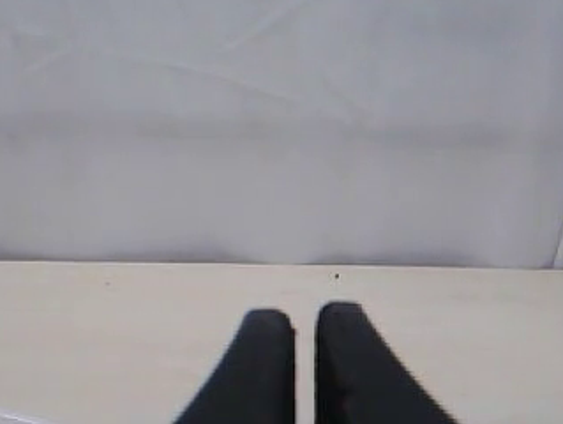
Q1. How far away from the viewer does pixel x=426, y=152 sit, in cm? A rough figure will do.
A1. 73 cm

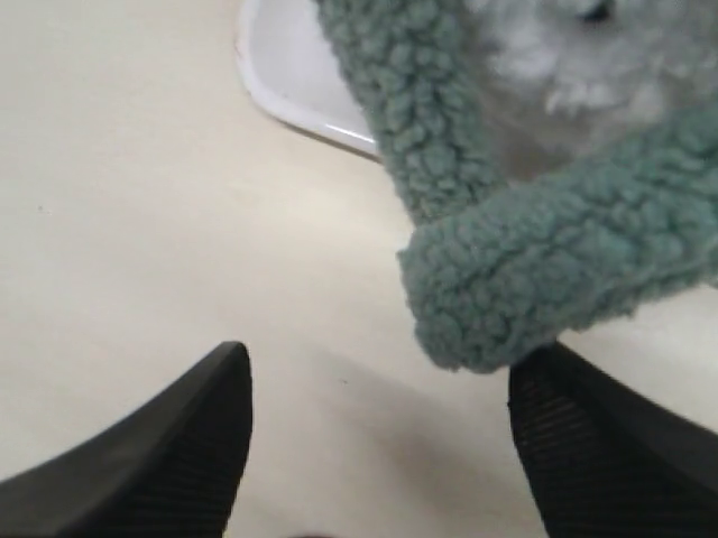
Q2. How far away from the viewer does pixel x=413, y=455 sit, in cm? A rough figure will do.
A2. 18 cm

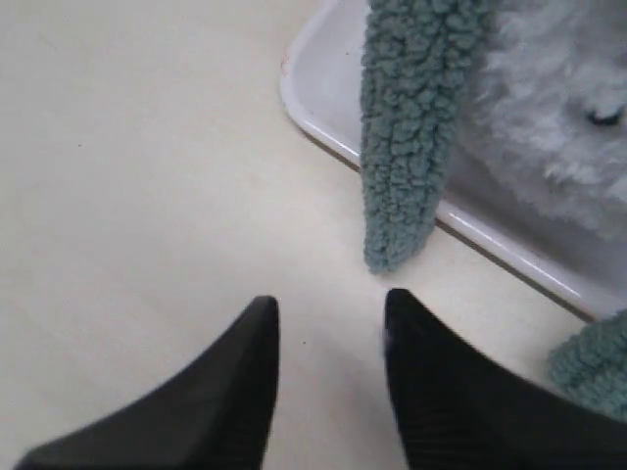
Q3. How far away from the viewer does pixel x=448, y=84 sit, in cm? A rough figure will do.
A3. 13 cm

